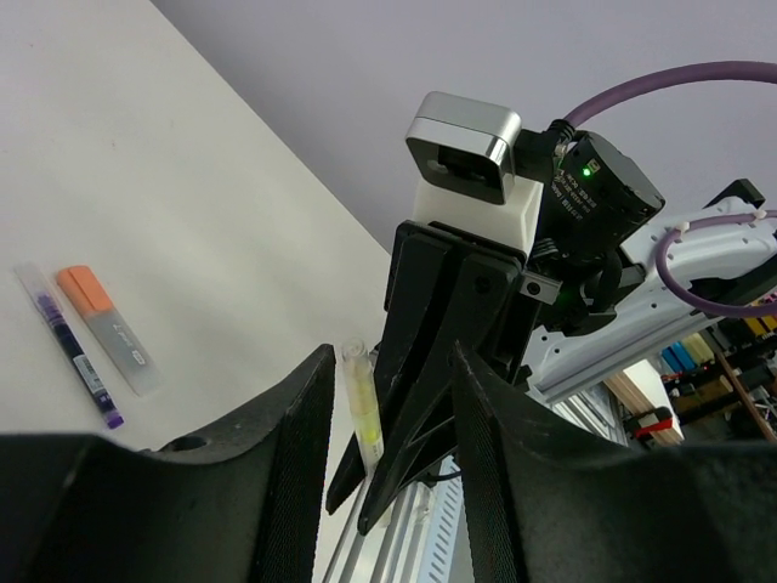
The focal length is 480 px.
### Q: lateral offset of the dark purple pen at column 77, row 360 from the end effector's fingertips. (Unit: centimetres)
left by 22.7

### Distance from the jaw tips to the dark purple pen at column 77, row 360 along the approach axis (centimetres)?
9.9

